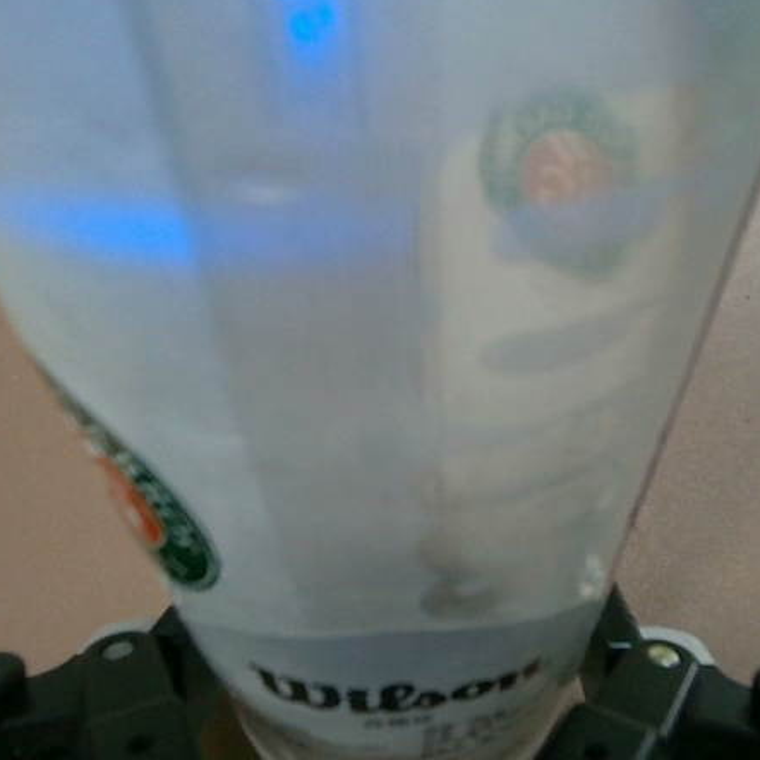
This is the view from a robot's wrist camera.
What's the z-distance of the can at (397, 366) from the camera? About 7 cm.
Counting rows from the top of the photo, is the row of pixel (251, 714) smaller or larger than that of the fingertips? The row number is larger for pixel (251, 714).
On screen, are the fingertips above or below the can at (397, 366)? In the image, the fingertips are below the can at (397, 366).
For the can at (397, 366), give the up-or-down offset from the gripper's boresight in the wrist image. A correction of 7 cm up.
